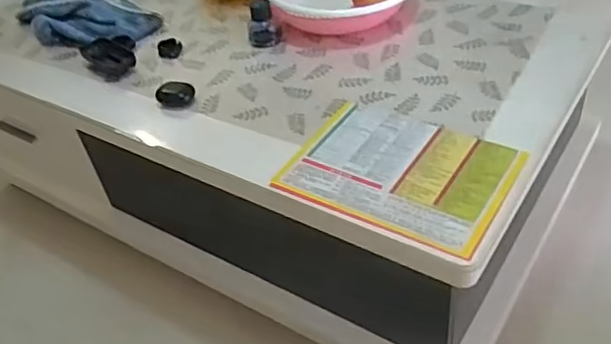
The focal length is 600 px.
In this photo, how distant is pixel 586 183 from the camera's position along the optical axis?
3.961ft

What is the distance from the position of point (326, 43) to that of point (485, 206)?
0.458 m

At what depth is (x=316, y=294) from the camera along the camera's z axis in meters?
0.960

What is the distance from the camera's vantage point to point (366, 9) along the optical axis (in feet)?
3.464

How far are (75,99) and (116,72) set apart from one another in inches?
5.15

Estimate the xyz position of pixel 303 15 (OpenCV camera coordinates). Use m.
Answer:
(-0.003, -0.273, 1.052)

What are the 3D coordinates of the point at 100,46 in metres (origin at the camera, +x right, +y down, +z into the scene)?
(-0.353, -0.217, 1.049)

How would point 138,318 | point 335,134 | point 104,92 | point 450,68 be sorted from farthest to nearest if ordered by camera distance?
point 138,318 > point 104,92 > point 450,68 > point 335,134

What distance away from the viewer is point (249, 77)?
955 millimetres

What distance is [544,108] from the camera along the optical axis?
812 millimetres

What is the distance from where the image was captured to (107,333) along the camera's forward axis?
1110 mm

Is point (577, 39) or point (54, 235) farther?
point (54, 235)

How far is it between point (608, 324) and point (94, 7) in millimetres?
1114

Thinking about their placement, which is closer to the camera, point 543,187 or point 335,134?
point 335,134

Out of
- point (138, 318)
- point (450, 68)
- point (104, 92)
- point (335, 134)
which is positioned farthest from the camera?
point (138, 318)

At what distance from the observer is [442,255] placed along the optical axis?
0.640 meters

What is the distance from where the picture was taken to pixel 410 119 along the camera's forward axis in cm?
82.8

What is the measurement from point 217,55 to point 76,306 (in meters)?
0.539

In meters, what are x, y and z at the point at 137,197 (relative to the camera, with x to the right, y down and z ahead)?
(-0.312, 0.048, 1.128)

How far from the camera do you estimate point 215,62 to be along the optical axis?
1.010 meters

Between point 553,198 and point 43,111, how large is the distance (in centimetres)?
94.8

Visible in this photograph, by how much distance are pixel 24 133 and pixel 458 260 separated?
35.85 inches
